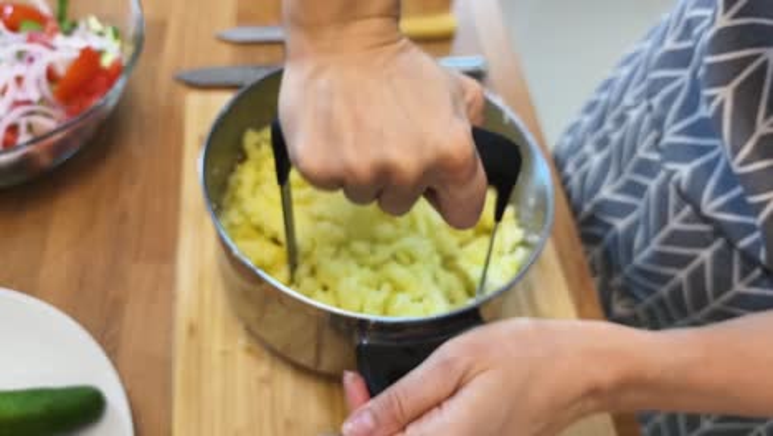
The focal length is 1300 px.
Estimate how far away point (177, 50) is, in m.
0.853
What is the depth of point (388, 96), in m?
0.592
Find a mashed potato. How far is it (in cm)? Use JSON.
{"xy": [362, 245], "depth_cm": 71.4}
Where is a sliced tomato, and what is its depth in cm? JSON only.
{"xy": [94, 88], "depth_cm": 79.0}
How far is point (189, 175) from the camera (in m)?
0.784
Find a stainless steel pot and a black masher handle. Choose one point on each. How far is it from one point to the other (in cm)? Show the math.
Stainless steel pot: pixel (339, 326), depth ~ 63.1 cm
Black masher handle: pixel (486, 146), depth ~ 64.4 cm
Gap across the image ~ 11.4 cm
Depth gap = 64.4 - 63.1 = 1.3 cm
Straight-line distance = sqrt(gap across the image**2 + depth gap**2) = sqrt(11.4**2 + 1.3**2) = 11.5 cm
